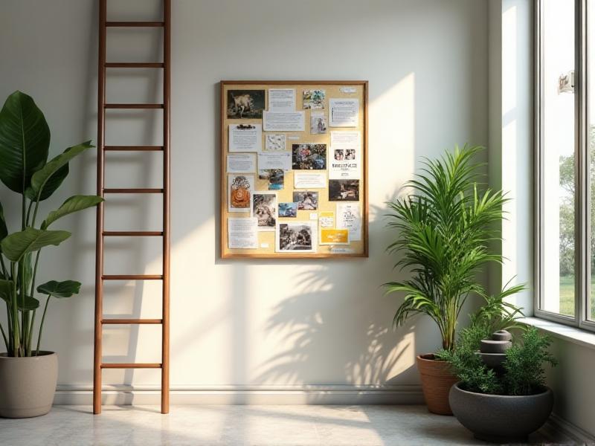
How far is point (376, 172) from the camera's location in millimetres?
4379

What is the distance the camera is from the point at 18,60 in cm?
436

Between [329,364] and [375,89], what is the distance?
71.9 inches

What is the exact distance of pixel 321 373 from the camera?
4332mm

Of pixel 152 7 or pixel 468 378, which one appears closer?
pixel 468 378

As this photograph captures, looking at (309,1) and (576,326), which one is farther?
(309,1)

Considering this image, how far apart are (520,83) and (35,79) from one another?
312 cm

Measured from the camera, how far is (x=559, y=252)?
3787 millimetres

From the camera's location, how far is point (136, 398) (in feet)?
14.0

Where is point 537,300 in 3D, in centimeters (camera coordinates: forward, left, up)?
(407, -146, -47)

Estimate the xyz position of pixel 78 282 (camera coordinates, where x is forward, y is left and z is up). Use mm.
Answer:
(3979, 1305, -357)

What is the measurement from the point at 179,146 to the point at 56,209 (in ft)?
2.86

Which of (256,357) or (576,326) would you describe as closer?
(576,326)

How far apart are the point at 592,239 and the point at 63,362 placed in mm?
3251

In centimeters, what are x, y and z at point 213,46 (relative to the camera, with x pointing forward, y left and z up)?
(438, 55, 116)

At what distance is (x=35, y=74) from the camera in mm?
4363

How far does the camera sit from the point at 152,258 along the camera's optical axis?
434 centimetres

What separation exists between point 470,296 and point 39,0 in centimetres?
343

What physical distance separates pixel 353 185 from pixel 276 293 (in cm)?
87

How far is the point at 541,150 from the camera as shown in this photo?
4.07 m

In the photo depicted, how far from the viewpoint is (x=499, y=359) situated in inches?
133
